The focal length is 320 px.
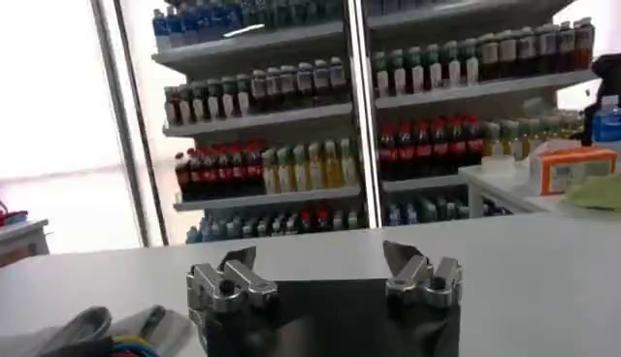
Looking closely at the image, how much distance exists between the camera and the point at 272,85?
4.693ft

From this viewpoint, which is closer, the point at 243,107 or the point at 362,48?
the point at 362,48

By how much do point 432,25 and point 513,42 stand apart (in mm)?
339

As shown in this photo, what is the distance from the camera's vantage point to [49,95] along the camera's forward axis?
7.282 feet

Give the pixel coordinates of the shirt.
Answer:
(87, 330)

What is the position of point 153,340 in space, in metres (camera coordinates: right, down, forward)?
(-0.191, 0.185, 0.378)

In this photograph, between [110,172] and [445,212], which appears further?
[110,172]

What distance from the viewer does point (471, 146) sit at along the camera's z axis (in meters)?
1.34

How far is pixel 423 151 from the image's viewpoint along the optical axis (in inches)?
53.77

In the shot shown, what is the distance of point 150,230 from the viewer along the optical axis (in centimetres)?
228.8

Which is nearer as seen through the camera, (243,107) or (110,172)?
(243,107)

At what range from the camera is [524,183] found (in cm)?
86.6

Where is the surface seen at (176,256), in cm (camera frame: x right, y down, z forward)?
(-28.1, 14.6, 65.1)

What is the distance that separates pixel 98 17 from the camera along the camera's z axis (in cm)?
206.1

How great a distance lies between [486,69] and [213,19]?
1.21 m

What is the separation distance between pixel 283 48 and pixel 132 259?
1.18 meters

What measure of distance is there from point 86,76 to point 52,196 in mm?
944

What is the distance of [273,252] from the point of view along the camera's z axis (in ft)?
1.99
